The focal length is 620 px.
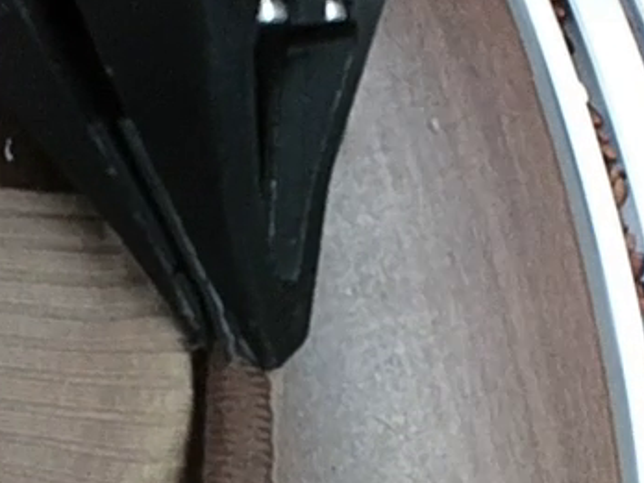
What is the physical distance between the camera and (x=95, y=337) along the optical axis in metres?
0.121

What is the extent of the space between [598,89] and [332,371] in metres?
0.112

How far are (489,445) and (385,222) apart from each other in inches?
2.26

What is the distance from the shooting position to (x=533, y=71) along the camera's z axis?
0.533ft

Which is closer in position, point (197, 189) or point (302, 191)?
point (197, 189)

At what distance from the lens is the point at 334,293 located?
0.136 metres

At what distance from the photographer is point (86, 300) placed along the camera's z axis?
0.122m

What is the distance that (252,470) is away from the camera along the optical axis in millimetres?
116

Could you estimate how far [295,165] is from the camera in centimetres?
11.1

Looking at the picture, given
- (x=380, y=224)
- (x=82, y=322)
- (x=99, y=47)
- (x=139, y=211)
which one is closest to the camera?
(x=99, y=47)

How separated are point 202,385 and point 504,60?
4.53 inches

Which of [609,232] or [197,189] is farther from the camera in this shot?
[609,232]

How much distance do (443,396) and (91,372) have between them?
77 mm

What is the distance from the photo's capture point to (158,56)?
0.075 metres

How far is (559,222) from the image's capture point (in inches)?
6.05

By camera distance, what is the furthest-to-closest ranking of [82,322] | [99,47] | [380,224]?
[380,224], [82,322], [99,47]

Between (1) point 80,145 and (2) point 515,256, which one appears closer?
(1) point 80,145

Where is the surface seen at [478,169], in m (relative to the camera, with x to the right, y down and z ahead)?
(0.039, -0.018, 0.151)

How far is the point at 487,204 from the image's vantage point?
0.150 meters

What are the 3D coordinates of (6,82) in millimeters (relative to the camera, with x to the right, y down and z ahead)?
(-49, -25, 87)

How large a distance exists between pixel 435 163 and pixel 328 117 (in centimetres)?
4.5

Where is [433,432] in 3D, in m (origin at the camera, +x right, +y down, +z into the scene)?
(0.026, 0.043, 0.134)

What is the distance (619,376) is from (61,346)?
0.136m
